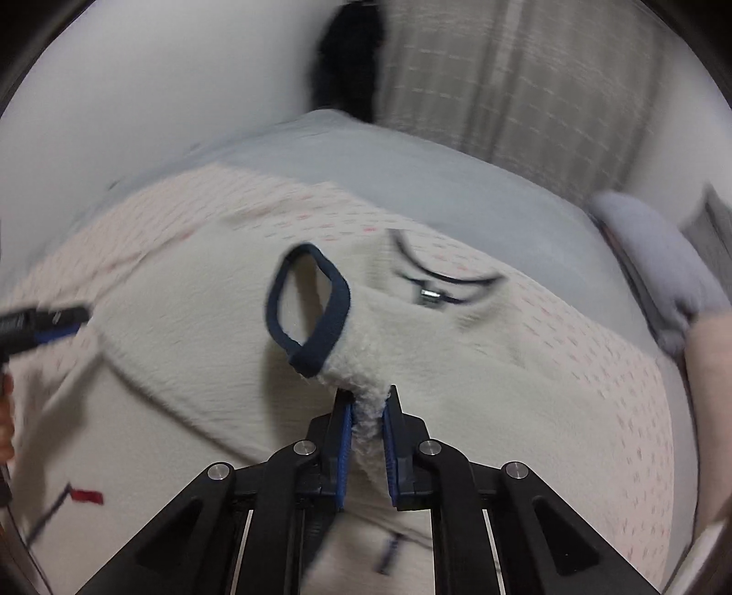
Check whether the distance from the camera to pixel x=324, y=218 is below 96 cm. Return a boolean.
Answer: true
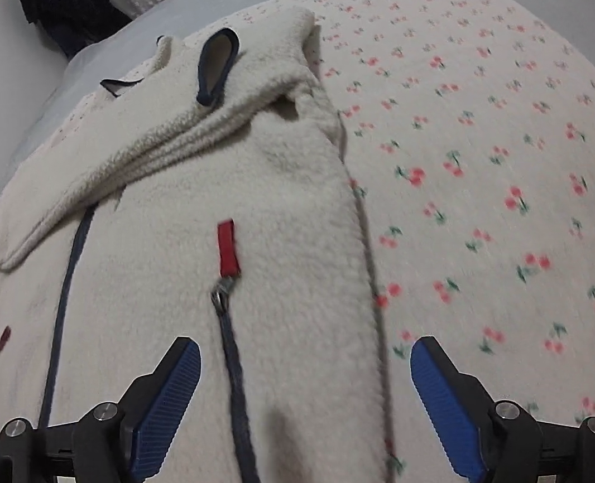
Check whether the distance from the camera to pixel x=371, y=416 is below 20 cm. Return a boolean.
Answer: true
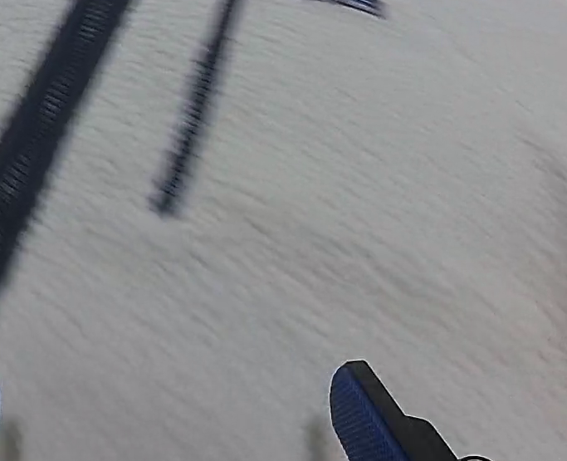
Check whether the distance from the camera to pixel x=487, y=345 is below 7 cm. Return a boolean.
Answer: false
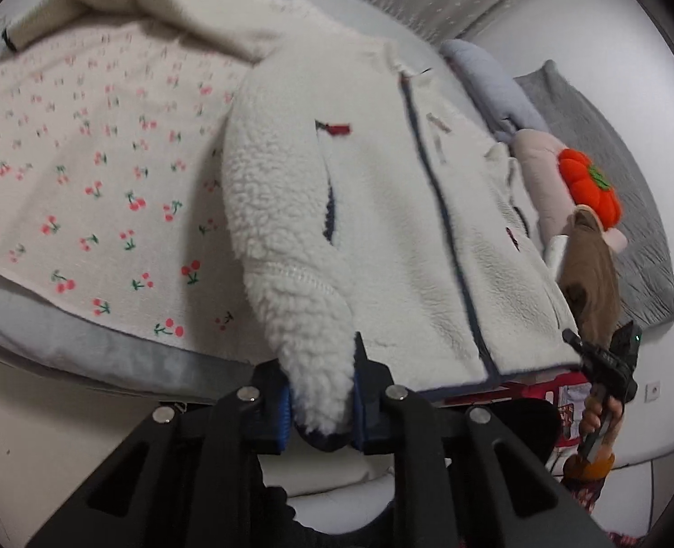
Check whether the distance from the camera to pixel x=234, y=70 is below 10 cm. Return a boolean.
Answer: false
